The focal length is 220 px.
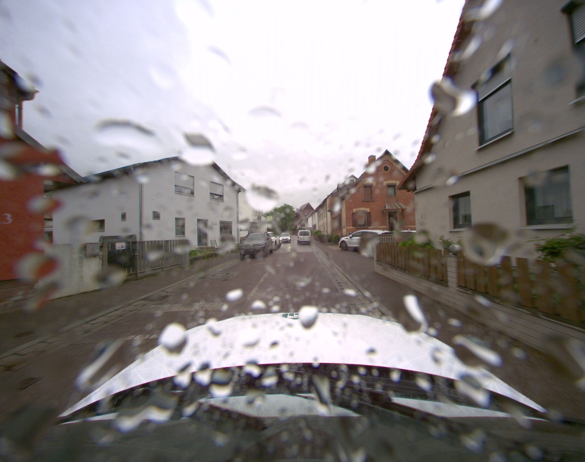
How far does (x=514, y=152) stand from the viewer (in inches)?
176

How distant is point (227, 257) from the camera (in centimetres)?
1455

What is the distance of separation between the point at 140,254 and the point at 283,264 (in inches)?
230

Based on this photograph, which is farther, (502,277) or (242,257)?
(242,257)

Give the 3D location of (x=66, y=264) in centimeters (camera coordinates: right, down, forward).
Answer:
(-581, 86, 552)

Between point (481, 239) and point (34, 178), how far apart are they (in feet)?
34.4

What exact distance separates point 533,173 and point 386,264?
3.73 m

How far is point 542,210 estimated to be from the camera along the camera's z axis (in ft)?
14.1

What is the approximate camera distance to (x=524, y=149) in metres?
4.30

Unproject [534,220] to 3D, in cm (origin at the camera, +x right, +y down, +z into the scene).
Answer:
(452, -18, 416)

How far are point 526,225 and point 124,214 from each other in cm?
1779

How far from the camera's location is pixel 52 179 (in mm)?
5224

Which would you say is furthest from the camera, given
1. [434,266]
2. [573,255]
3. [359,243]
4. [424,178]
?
[359,243]

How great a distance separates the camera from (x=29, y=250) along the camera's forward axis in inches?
192

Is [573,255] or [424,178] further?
[424,178]

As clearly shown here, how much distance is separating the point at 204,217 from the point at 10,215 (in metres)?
12.3

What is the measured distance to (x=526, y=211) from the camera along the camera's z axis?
4297mm

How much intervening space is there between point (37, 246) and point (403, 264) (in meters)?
8.75

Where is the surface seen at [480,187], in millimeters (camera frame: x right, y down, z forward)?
(4384, -989, 5221)

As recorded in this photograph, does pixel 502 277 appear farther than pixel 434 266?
No

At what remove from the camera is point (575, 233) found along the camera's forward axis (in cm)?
345

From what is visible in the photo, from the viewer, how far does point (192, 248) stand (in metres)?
15.6

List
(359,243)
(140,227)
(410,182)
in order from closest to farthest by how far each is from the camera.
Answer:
1. (410,182)
2. (140,227)
3. (359,243)
